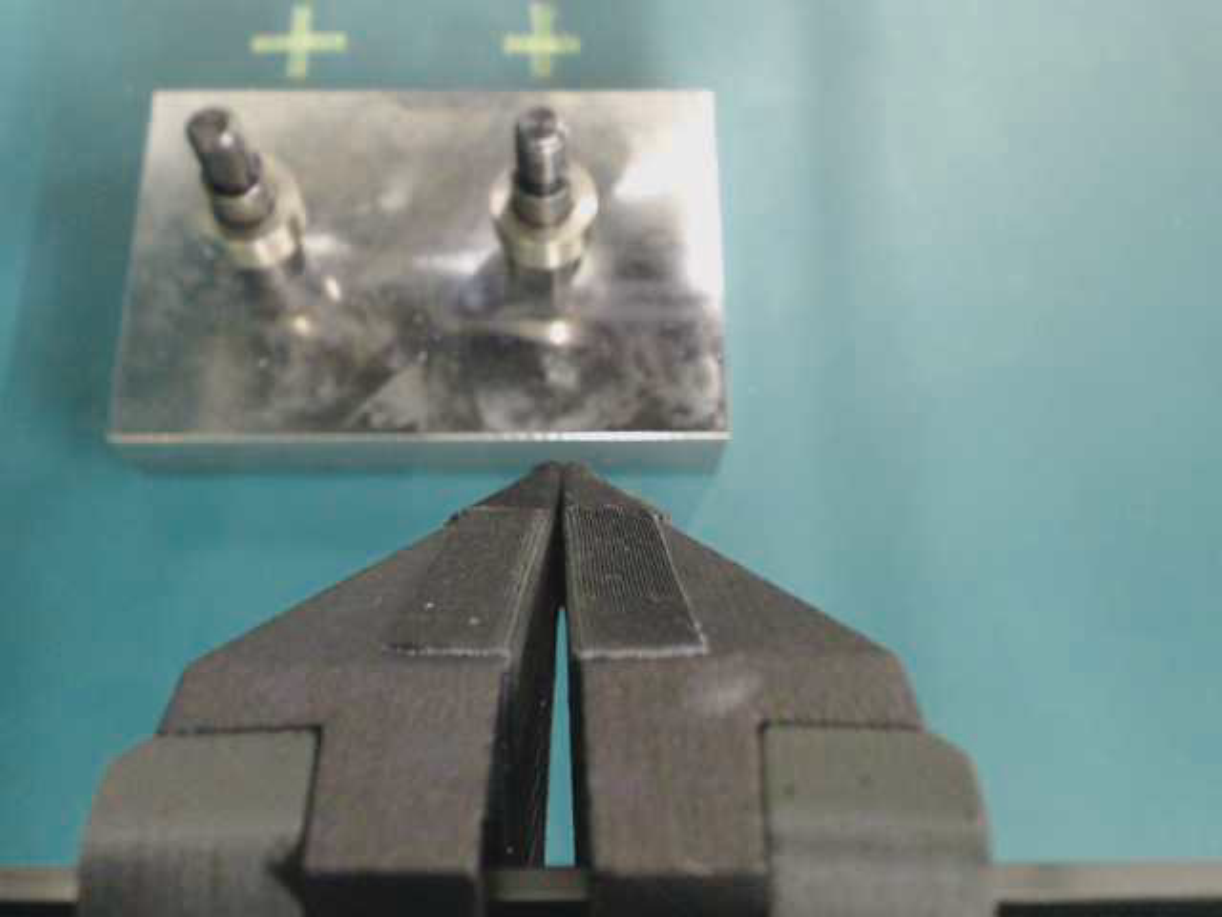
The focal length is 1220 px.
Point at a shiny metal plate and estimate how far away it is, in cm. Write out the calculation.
Location: (396, 348)
Opposite edges: (128, 279), (720, 279)
Size in the image = 720 - 128 = 592 px
Physical size: about 14.8 cm
Depth = focal length * physical size / size in the image = 1220 * 14.8 / 592 = 30.5 cm
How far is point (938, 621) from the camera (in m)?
0.295
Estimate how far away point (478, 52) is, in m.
0.353
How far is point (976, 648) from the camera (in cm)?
29.3
